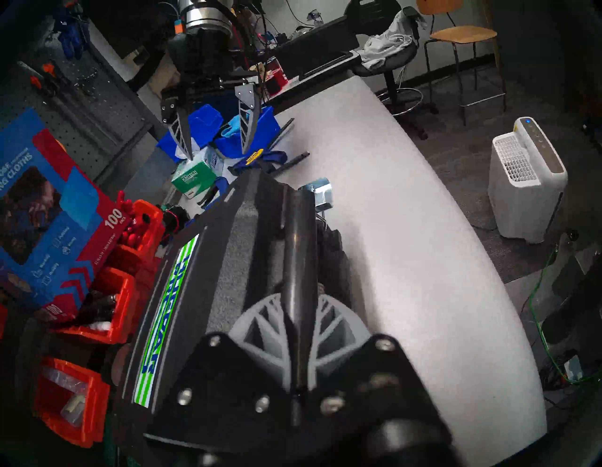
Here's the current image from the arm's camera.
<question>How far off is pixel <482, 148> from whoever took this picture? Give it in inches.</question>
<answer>Approximately 53.0 in.</answer>
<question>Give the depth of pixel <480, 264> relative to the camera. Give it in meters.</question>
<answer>Approximately 0.220 m.</answer>
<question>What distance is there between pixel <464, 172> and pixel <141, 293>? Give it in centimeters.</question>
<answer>Approximately 168.4 cm.</answer>
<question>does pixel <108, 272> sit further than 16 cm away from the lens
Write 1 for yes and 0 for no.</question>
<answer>1</answer>
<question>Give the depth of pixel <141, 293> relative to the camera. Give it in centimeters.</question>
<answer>Approximately 39.7 cm.</answer>
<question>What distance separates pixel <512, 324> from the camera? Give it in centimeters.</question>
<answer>Approximately 17.4 cm.</answer>
